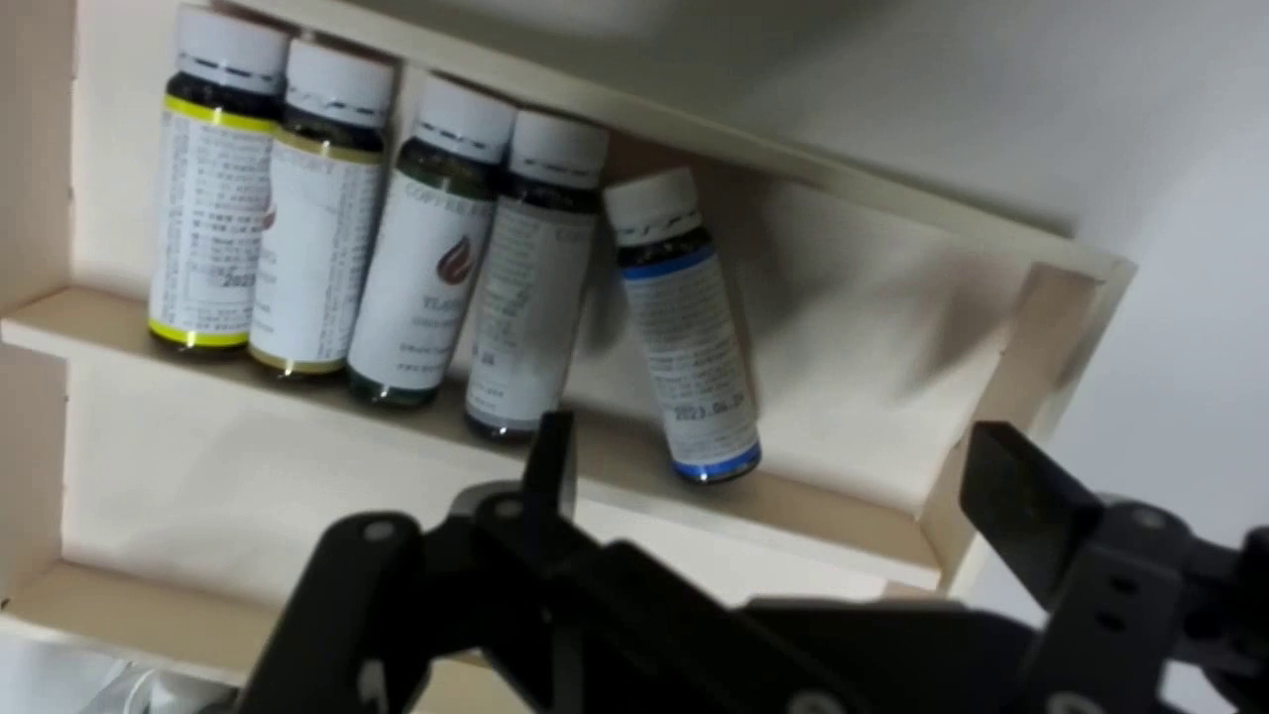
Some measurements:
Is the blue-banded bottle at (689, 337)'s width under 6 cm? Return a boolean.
True
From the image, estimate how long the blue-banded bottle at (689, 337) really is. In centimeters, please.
About 7.6 cm, I think.
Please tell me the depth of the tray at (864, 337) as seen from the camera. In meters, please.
It's 0.194 m away.
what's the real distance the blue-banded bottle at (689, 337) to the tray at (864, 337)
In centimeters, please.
Roughly 5.3 cm in a straight line.
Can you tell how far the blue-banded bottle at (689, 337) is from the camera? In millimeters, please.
Somewhere near 172 mm.
